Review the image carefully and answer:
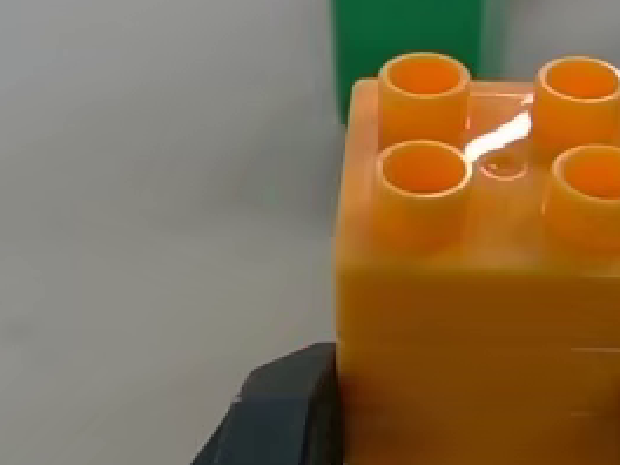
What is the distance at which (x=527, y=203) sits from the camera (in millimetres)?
91

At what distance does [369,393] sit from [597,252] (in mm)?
27

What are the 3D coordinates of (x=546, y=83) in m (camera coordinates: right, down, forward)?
(0.025, -0.016, 0.098)

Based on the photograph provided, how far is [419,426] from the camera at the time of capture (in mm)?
94

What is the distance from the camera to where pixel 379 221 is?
87 mm

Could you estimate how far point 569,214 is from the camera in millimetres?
83

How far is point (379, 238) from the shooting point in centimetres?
8.7

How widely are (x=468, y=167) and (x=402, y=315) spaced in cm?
1.5

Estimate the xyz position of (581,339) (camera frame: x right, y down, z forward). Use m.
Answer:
(0.026, 0.010, 0.086)

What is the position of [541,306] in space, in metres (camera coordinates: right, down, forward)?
(0.022, 0.007, 0.085)

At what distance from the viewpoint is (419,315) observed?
87 millimetres

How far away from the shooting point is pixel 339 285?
0.285 feet

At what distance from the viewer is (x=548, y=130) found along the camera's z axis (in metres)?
0.097

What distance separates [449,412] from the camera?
0.305ft
